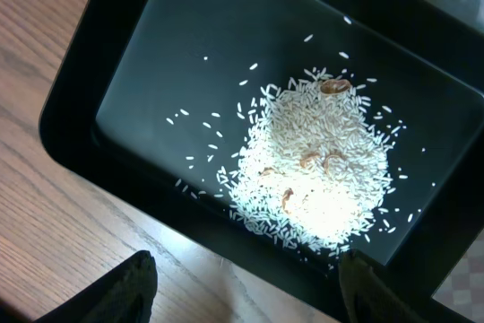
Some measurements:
Does the TCP fall short of the black tray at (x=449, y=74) after 0.23 metres along its heading?

No.

Relative to the gripper's current aim, how far over and up or down is the black tray in m?

right: 0.139, then up: 0.039

